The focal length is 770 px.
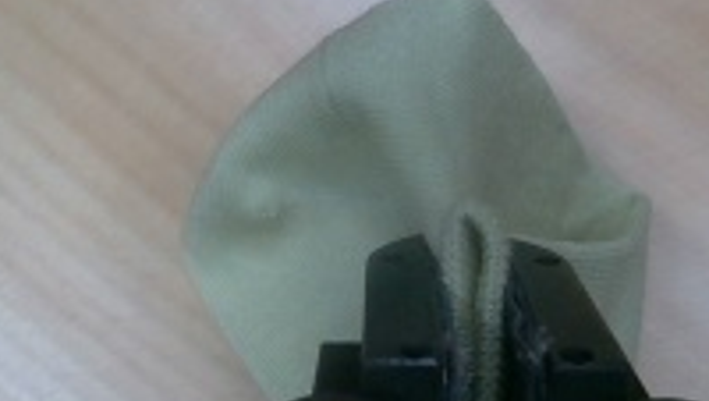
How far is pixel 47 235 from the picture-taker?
16.7 cm

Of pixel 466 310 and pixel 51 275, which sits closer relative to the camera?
pixel 466 310

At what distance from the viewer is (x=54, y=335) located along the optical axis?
0.536 ft

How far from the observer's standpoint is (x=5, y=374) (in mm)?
162

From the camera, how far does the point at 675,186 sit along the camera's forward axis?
17.0cm

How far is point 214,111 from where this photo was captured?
0.172 m

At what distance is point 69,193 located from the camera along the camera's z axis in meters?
0.169

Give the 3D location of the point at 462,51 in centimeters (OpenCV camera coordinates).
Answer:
(1.4, -1.9, 9.8)

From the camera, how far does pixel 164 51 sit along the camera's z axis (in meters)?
0.174

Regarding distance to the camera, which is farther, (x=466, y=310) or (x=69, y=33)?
(x=69, y=33)

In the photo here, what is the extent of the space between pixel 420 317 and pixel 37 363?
0.111 metres

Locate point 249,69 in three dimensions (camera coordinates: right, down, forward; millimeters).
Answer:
(-23, -28, 174)

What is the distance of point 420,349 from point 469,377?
16mm

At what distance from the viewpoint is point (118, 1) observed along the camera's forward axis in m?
0.176

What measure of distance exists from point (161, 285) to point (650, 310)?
4.17 inches

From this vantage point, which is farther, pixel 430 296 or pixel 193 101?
pixel 193 101

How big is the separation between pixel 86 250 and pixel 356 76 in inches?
3.70
